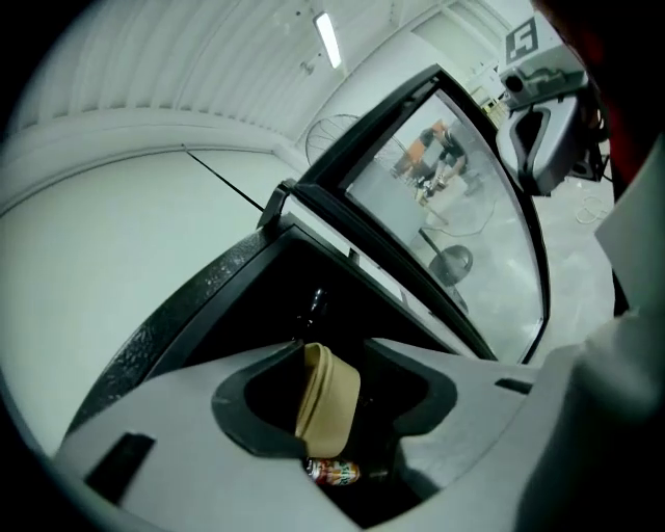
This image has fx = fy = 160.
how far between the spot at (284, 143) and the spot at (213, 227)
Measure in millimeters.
Straight line: 2748 millimeters.
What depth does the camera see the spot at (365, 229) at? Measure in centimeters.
It's about 16 centimeters away.
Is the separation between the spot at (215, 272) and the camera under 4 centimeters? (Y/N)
N
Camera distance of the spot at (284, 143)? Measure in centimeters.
Looks like 251 centimeters.
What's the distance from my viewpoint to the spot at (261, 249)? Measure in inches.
5 inches or so.
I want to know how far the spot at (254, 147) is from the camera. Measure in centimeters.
Close to 198 centimeters.
